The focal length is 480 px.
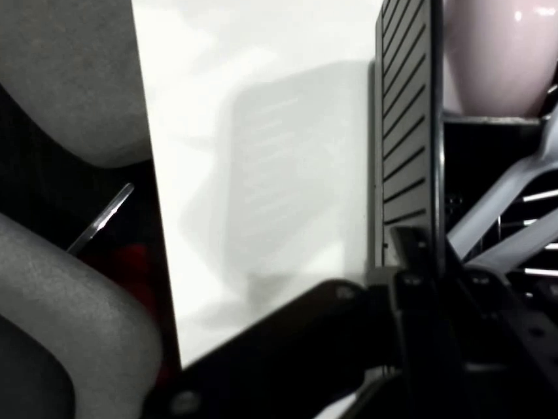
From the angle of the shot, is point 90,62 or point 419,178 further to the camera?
point 90,62

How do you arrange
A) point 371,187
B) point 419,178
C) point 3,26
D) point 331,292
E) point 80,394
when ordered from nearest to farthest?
point 331,292
point 419,178
point 371,187
point 80,394
point 3,26

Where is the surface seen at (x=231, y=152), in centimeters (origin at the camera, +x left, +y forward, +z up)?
(3.0, 31.5, 3.7)

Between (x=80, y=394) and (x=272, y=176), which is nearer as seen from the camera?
(x=272, y=176)

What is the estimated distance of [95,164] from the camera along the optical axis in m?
0.632

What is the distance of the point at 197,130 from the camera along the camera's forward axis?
31.8 centimetres

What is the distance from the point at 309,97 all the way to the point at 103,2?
403 mm

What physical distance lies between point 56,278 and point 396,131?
40.4 centimetres

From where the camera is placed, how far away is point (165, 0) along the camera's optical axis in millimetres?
325

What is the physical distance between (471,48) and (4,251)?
0.466 metres

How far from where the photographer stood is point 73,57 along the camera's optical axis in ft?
1.965

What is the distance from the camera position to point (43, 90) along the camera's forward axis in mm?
602

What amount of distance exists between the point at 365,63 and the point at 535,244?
0.185m

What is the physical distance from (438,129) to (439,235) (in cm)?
3.4

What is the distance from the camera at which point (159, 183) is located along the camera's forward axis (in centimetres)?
31.9

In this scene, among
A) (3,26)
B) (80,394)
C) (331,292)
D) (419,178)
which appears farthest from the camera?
(3,26)

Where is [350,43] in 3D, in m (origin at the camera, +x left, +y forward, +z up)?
(-0.047, 0.311, 0.109)

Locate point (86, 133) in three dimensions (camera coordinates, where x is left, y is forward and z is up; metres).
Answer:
(0.226, 0.595, 0.090)

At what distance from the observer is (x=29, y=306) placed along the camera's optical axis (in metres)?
0.499

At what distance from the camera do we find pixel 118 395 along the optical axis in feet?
1.747

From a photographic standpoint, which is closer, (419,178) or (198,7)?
(419,178)

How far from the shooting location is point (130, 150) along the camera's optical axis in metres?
0.606

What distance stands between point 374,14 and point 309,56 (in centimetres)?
5.0
